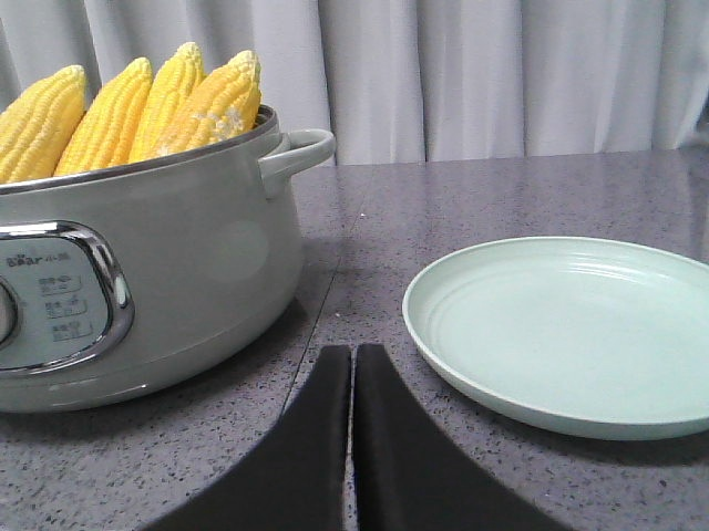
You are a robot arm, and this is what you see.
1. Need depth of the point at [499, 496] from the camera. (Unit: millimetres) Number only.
66
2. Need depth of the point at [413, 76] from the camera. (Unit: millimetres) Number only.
699
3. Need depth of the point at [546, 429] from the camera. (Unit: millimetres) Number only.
263
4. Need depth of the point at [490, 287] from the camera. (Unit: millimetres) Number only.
379
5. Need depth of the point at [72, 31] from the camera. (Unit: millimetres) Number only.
750
